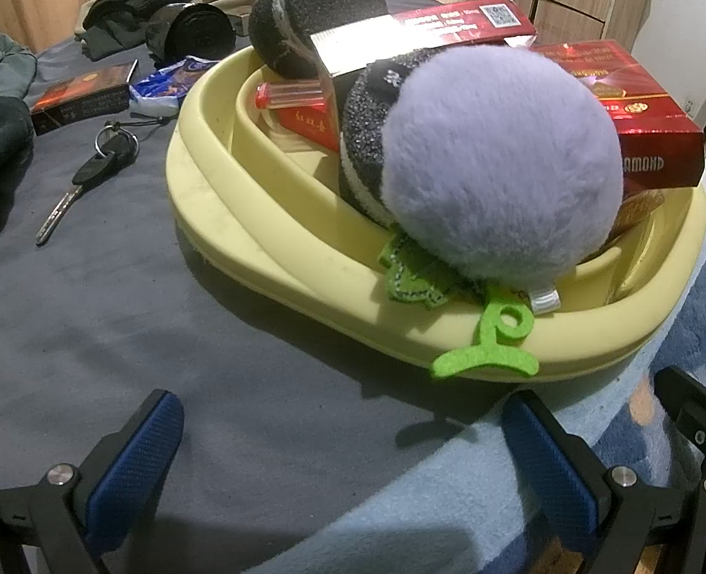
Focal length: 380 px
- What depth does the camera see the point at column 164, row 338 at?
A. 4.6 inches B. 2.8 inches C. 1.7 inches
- A
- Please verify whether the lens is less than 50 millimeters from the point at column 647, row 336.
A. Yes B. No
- B
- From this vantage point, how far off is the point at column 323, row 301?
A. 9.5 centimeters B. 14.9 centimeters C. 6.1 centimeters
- A
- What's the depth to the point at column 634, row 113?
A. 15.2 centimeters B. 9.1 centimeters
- B
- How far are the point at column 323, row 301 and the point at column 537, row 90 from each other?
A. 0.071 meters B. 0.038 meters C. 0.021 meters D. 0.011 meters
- A
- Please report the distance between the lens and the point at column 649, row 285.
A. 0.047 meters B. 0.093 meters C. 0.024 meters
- B
